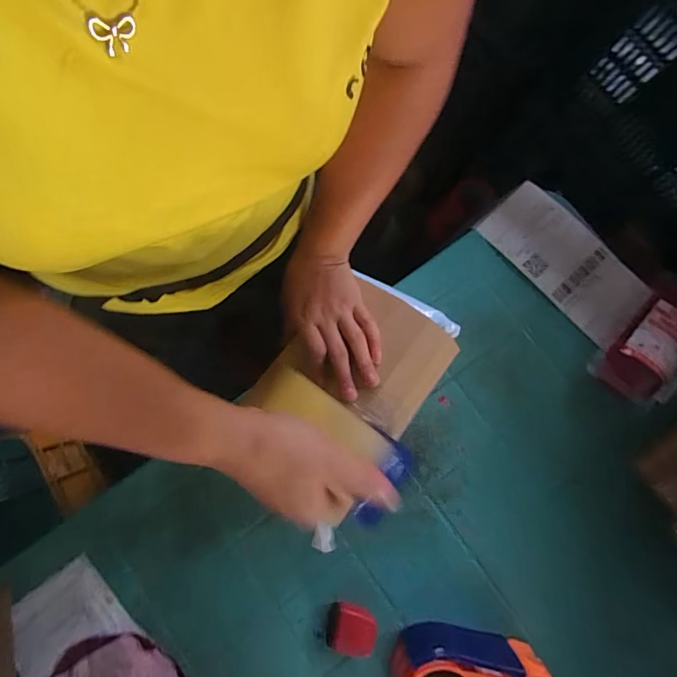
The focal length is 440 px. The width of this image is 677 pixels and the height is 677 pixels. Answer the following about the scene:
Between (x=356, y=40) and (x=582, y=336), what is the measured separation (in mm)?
502

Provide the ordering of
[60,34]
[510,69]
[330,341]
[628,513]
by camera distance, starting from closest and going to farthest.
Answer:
[60,34], [330,341], [628,513], [510,69]

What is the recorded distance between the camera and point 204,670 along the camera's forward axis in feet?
1.691

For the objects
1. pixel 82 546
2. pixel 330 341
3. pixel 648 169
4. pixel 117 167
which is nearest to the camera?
pixel 117 167

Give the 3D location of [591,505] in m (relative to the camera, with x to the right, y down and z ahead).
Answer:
(0.287, 0.187, 0.566)

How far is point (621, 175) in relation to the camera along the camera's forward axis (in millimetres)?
675

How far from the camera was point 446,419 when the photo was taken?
1.866 feet

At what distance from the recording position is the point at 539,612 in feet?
1.823

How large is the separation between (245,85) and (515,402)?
20.07 inches

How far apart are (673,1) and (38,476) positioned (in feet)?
4.130

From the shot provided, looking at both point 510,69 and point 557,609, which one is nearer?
point 557,609

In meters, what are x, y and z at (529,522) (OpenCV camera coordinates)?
(0.217, 0.209, 0.567)

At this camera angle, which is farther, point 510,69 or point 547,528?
point 510,69

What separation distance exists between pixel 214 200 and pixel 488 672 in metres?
0.541

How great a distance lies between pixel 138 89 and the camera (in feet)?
0.501

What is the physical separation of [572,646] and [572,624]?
21 millimetres

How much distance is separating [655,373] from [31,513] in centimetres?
103.1

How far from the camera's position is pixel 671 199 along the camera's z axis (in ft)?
2.137

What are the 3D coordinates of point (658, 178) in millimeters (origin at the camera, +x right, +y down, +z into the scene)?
(441, -229, 647)

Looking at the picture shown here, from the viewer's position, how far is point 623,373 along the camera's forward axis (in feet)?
1.844

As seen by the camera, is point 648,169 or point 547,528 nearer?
point 547,528

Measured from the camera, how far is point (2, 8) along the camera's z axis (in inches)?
4.50

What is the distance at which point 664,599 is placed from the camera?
1.844 feet
